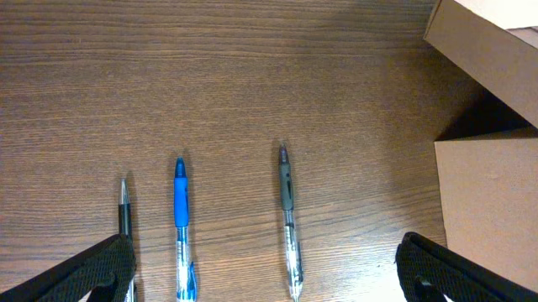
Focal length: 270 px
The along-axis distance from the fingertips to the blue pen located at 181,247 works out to 4.0 inches.
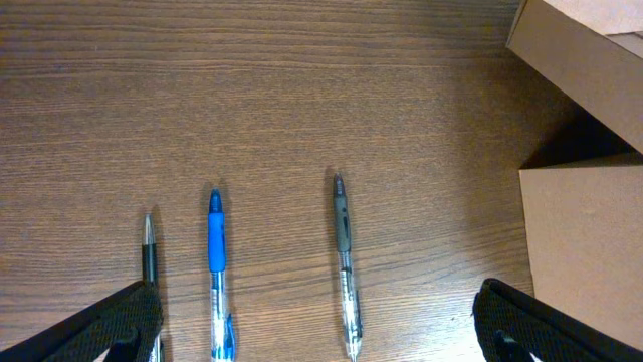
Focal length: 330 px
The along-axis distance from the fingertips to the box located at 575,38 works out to 6.1 inches.
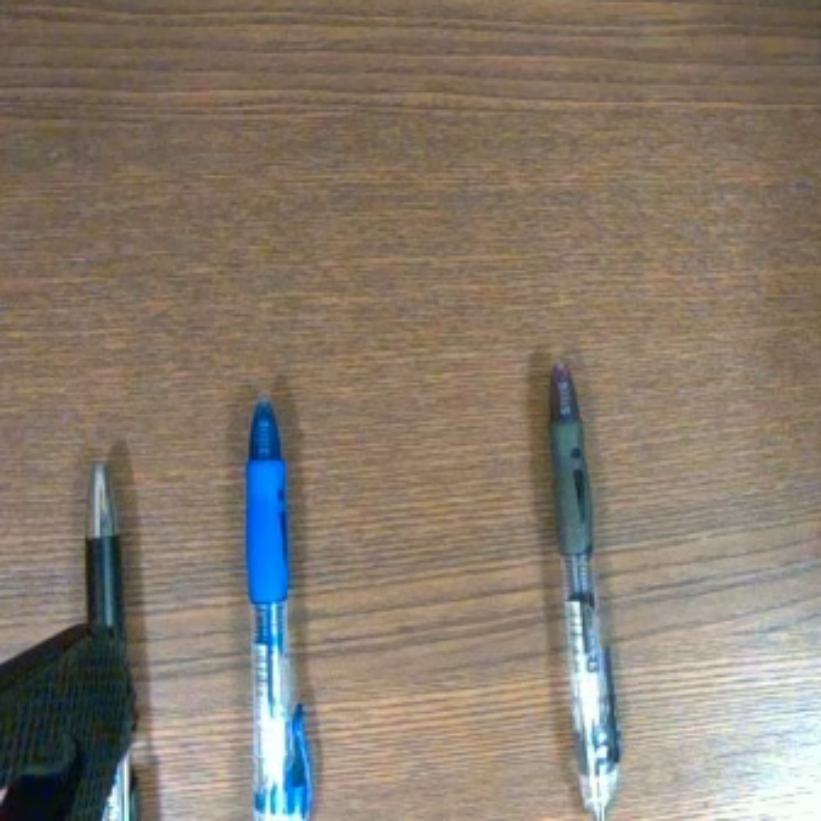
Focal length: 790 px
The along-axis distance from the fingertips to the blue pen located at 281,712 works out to 3.7 inches.
